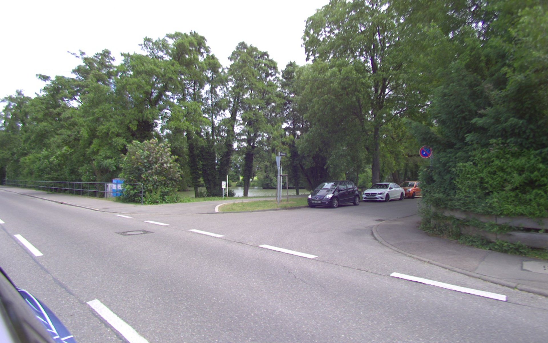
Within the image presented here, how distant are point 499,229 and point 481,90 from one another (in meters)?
3.80

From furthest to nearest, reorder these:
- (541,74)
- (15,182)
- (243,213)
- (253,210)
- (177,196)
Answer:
(15,182) → (177,196) → (253,210) → (243,213) → (541,74)

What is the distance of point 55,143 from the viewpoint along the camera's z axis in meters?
25.4

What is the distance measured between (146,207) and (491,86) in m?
15.3

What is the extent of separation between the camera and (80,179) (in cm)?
2748

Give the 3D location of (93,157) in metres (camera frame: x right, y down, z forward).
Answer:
(-14.89, -1.03, 24.09)

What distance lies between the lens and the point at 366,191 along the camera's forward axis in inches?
830

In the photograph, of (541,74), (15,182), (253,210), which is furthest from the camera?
(15,182)

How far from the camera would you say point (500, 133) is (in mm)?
6534

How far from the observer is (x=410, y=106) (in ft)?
69.1

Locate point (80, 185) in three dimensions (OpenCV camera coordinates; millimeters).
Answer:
(-17807, 1334, 26837)

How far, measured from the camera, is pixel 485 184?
6.50m

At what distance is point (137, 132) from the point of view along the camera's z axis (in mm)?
24672

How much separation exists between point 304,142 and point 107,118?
16.4 m

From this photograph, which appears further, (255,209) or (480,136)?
(255,209)

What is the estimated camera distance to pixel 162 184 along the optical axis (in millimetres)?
18204

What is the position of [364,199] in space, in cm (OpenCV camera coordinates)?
(698, 204, 2100)

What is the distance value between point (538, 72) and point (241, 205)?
1423 cm

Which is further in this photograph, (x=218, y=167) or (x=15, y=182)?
(x=15, y=182)

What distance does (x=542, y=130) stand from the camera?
5.57 m

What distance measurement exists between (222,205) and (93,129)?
48.7ft

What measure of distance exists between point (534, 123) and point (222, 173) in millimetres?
29735

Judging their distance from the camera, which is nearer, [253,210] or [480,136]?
[480,136]
